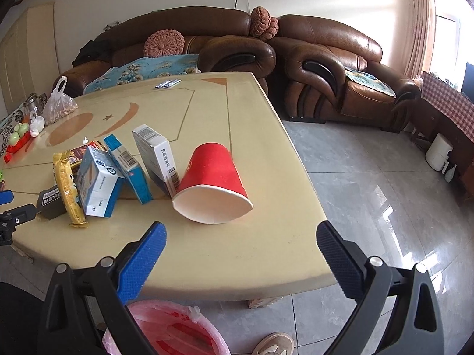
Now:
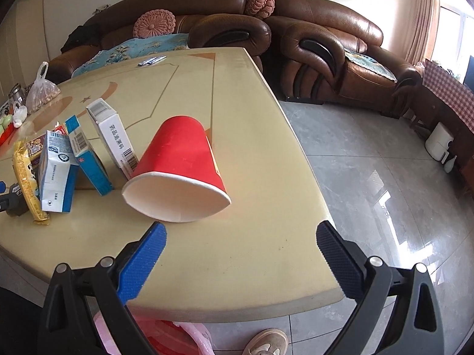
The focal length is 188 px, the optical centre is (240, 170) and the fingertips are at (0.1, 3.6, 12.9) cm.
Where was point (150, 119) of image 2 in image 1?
[177, 141]
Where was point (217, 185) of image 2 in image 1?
[245, 195]
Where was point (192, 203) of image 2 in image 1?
[224, 209]
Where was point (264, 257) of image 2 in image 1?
[276, 248]
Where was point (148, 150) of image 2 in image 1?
[190, 169]
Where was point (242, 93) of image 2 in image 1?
[253, 118]
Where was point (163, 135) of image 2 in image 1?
[202, 158]
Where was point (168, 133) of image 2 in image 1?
[206, 157]
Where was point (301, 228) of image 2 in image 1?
[305, 227]
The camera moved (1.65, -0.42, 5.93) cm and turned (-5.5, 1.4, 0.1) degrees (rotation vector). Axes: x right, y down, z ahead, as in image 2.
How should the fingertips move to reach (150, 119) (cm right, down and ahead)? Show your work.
Match in image 1: (177, 141)
Lens distortion: too large to triangulate
Depth: about 26.4 cm
Right of the camera: about -14.1 cm
Down from the camera: about -8.1 cm
Offset = (right, down, depth) - fingertips = (-14.1, -8.1, 26.4) - (0.1, 3.6, 12.9) = (-14.2, -11.7, 13.5) cm
Would closing now pinch that exact spot? no
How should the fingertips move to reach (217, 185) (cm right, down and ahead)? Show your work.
Match in image 1: (245, 195)
Lens distortion: small
Without the rotation = (245, 195) rotated by (5.5, -1.4, -0.1) degrees = (240, 177)
Parallax in x = 240 - 217 = 23 px
Pixels from centre = 240 - 240 = 0 px
Depth = (focal length * move right - pixels from centre * move ahead) / parallax = (188 * 1.65 - 0 * 5.93) / 23 = (310.2 - 0) / 23 = 310.2 / 23 = 13.5 cm
Right of the camera = (x - centre x) * depth / focal length = (217 - 240) * 13.5 / 188 = -1.7 cm
Down from the camera = (y - centre y) * depth / focal length = (185 - 170) * 13.5 / 188 = 1.1 cm
Offset = (right, down, depth) - fingertips = (-1.7, 1.1, 13.5) - (0.1, 3.6, 12.9) = (-1.8, -2.5, 0.6) cm
Would closing now pinch that exact spot? no
